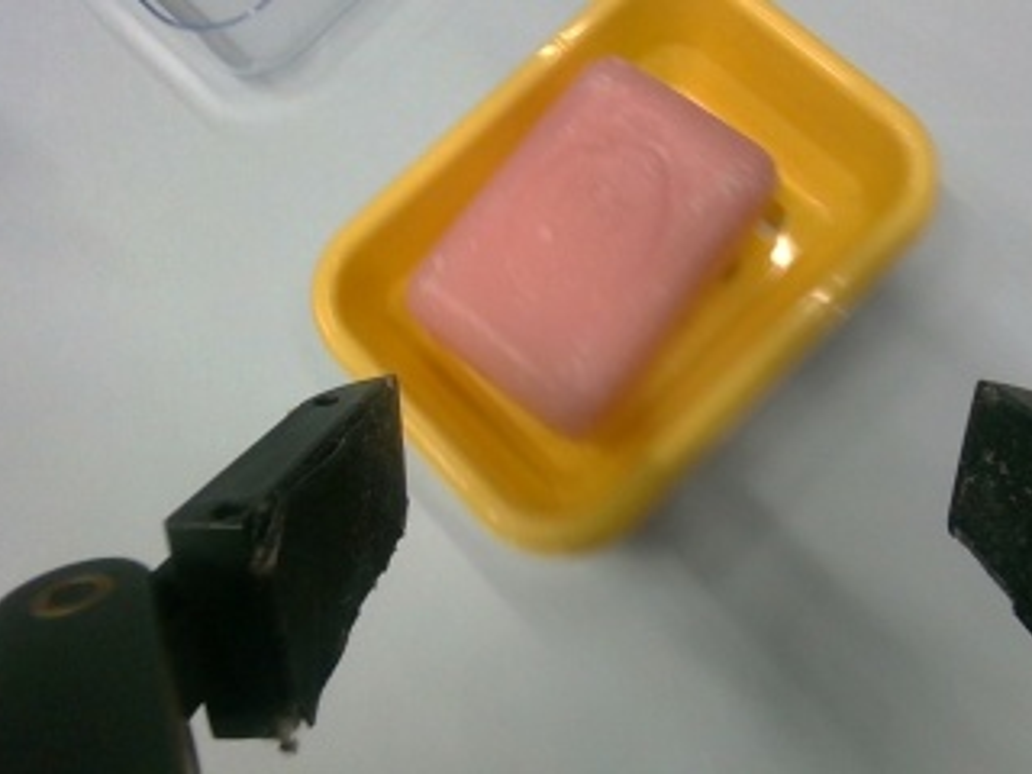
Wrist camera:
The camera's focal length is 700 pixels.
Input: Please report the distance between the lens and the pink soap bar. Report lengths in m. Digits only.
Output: 0.146
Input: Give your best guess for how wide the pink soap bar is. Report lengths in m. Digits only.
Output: 0.051
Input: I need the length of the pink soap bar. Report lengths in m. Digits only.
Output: 0.075
